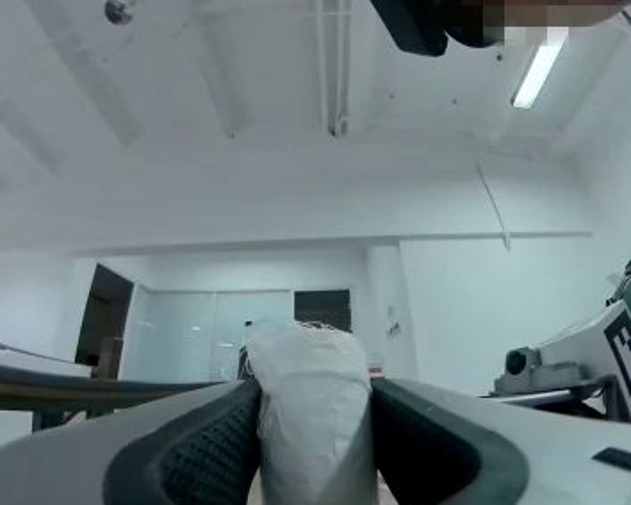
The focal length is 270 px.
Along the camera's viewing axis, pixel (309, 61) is 2.43 meters out.
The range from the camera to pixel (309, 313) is 4.41 meters.
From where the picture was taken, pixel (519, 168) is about 2.83 meters away.
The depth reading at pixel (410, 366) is 2.20 meters.
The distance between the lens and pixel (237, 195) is 2.76 meters.
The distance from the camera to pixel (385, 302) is 3.09 meters.
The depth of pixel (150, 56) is 2.19 meters.
